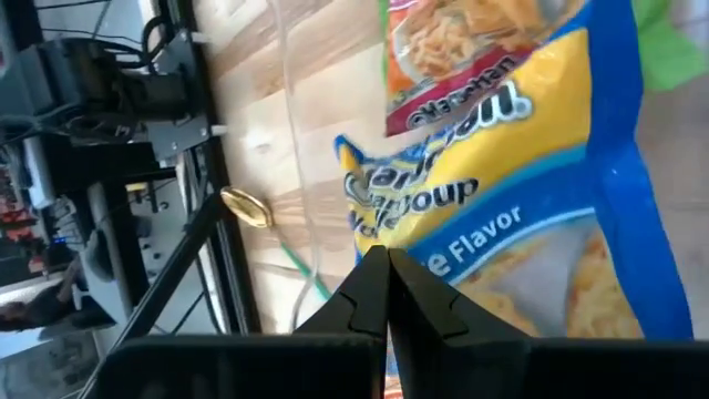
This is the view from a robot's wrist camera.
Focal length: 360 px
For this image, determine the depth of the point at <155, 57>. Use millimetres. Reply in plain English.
The point at <155, 57> lies at roughly 448 mm from the camera.
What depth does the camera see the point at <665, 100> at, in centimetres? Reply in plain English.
In camera coordinates, the point at <665, 100> has a depth of 14.9 cm.
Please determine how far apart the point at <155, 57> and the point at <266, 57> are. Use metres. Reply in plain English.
The real-world distance between the point at <155, 57> and the point at <266, 57> is approximately 0.201 m.
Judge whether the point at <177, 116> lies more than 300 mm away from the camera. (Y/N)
Y
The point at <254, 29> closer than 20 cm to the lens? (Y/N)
N
